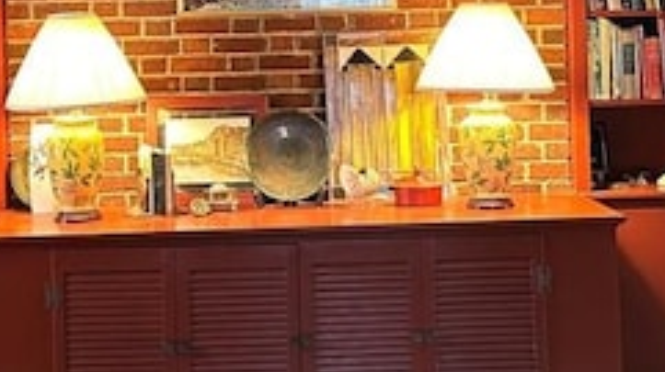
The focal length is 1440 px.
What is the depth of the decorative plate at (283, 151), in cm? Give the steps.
Endpoints: (288, 109), (288, 204)
Physical size ~ 32.0 cm
Size in pixels = 204 - 109 = 95 px
Depth = focal length * physical size / size in pixels = 1440 * 32.0 / 95 = 485.1 cm
